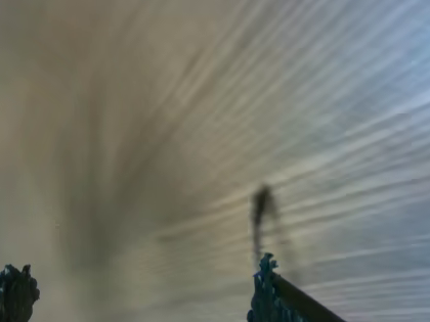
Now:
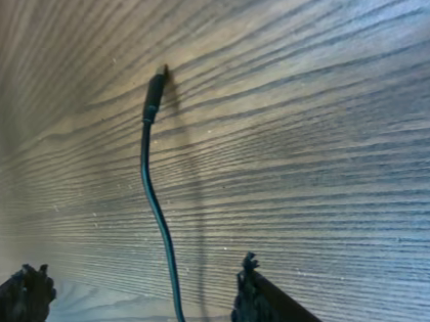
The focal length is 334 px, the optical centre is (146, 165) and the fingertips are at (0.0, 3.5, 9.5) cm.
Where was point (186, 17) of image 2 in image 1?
[279, 153]
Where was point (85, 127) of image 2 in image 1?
[194, 228]
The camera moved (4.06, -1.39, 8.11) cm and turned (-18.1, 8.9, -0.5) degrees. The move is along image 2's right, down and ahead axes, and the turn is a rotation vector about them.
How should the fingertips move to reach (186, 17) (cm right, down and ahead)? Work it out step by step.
Match in image 1: (279, 153)
Lens distortion: small
Without the rotation = (279, 153) rotated by (18.1, -8.9, 0.5) degrees = (228, 47)
Parallax in x = 228 - 186 = 42 px
Pixels from centre = 228 - 146 = 82 px
Depth = (focal length × move right - pixels from centre × move ahead) / parallax = (334 × 4.06 - 82 × 8.11) / 42 = (1356.04 - 665.02) / 42 = 691.02 / 42 = 16.5 cm
Right of the camera = (x - centre x) × depth / focal length = (186 - 146) × 16.5 / 334 = 2.0 cm
Down from the camera = (y - centre y) × depth / focal length = (17 - 165) × 16.5 / 334 = -7.3 cm
Offset = (right, down, depth) - fingertips = (2.0, -7.3, 16.5) - (0.0, 3.5, 9.5) = (2.0, -10.8, 7.0) cm
Between the fingers? no
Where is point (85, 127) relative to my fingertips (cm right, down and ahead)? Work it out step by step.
Match in image 1: (194, 228)
Lens distortion: small
Without the rotation = (194, 228) rotated by (18.1, -8.9, 0.5) degrees = (141, 121)
Parallax in x = 141 - 85 = 56 px
Pixels from centre = 141 - 146 = -5 px
Depth = (focal length × move right - pixels from centre × move ahead) / parallax = (334 × 4.06 - (-5) × 8.11) / 56 = (1356.04 - (-40.55)) / 56 = 1396.59 / 56 = 24.9 cm
Right of the camera = (x - centre x) × depth / focal length = (85 - 146) × 24.9 / 334 = -4.5 cm
Down from the camera = (y - centre y) × depth / focal length = (127 - 165) × 24.9 / 334 = -2.8 cm
Offset = (right, down, depth) - fingertips = (-4.5, -2.8, 24.9) - (0.0, 3.5, 9.5) = (-4.5, -6.3, 15.4) cm
Between the fingers? no
